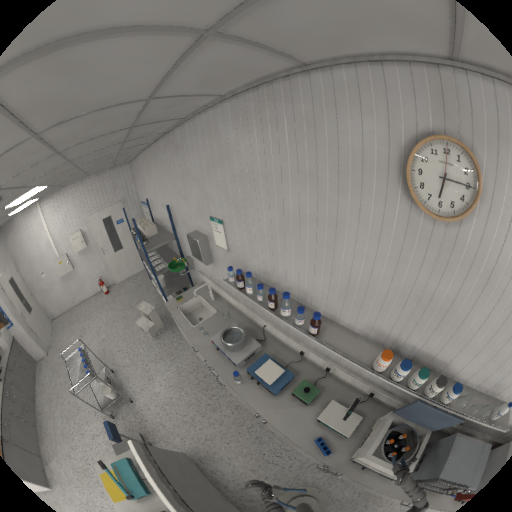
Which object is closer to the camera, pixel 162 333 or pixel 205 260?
pixel 205 260

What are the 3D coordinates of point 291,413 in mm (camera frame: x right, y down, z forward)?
(273, 1212, 1148)

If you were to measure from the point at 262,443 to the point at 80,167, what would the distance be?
4.167 metres

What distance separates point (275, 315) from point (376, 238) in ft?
2.640

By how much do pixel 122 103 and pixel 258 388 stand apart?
2.120 m

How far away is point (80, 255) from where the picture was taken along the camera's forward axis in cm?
354.2

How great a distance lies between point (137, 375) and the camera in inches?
88.83

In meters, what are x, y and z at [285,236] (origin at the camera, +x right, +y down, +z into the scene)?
(0.178, -0.117, 1.165)

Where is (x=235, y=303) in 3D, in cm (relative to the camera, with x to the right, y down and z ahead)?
(-22.6, 52.4, 211.0)

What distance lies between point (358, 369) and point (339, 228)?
1.070 metres

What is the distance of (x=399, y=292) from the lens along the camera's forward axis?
2.416 feet

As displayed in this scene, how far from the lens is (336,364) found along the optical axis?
50.70 inches

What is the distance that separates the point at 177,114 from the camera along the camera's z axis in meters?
1.162

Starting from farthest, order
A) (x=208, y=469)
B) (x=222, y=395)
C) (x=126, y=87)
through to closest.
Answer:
1. (x=222, y=395)
2. (x=208, y=469)
3. (x=126, y=87)

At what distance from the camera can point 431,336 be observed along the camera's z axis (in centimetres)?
64.0

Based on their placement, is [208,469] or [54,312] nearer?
[208,469]

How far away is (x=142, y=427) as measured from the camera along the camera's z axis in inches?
60.80

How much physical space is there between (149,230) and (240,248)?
2.152m

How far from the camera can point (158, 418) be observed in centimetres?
170.5

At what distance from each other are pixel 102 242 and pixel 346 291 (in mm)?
5284

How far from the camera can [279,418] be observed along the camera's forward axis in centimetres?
112.4

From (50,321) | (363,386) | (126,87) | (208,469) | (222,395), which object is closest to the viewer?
(126,87)

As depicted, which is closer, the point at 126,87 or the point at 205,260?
the point at 126,87
